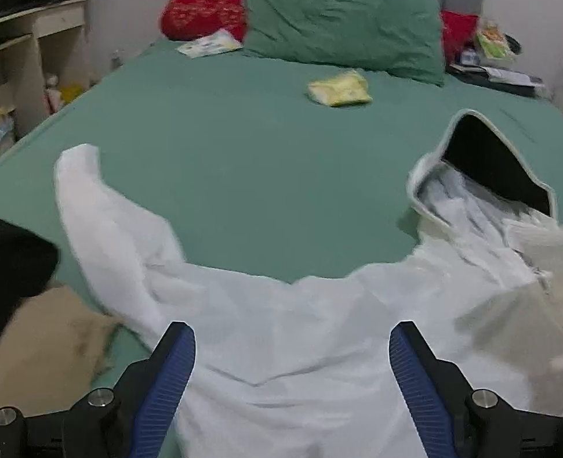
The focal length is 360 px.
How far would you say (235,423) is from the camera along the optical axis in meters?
0.190

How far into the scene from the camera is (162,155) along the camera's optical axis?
18.26 inches

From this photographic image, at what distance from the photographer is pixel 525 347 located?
0.767 ft

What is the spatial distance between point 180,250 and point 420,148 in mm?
407

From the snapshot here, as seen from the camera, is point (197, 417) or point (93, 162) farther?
point (93, 162)

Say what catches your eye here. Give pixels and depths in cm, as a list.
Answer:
- tan cloth (24, 375): 15.7 cm
- white hooded jacket (326, 375): 21.8 cm
- yellow packet (340, 90): 65.8 cm
- bed (250, 155): 47.2 cm
- green pillow (343, 21): 89.9 cm

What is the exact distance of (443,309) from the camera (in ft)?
0.860

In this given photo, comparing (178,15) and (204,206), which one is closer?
(204,206)

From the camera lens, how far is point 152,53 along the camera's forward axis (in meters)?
1.003

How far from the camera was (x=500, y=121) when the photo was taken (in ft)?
2.340

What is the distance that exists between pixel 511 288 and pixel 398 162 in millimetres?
255

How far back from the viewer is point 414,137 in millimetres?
562

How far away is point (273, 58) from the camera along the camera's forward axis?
980 millimetres

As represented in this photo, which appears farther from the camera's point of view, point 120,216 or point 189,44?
point 189,44

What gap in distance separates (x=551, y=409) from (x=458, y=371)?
21.3 cm

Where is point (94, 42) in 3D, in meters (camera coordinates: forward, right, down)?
(1.476, -0.966, -0.959)

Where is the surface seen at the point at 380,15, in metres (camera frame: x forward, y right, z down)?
(0.863, 0.276, -0.608)

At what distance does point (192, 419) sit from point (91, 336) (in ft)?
0.295
